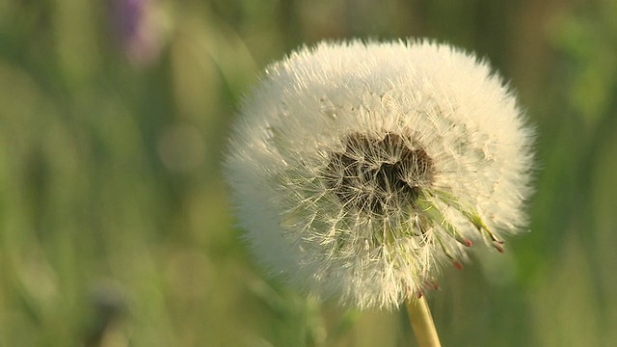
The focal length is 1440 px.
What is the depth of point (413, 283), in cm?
20.0
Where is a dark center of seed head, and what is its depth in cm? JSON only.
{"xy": [378, 173], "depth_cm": 21.0}
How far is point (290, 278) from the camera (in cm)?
20.5
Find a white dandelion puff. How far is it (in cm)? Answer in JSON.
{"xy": [378, 168], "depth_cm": 20.8}
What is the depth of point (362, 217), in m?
0.208
